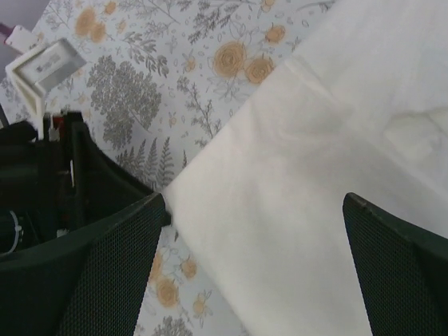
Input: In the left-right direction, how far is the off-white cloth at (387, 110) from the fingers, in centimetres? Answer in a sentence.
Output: The horizontal offset in the image from the tool tip to the off-white cloth at (387, 110) is 10.7 centimetres right.
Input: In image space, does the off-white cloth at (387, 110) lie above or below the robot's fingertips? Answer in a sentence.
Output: In the photo, the off-white cloth at (387, 110) is above the robot's fingertips.
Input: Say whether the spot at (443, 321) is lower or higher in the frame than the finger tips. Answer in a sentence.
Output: In the frame, the spot at (443, 321) appears lower than the finger tips.
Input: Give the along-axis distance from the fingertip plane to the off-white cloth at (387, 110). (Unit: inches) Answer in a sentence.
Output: The remaining forward travel before the fingers are even with the off-white cloth at (387, 110) is 4.4 inches.
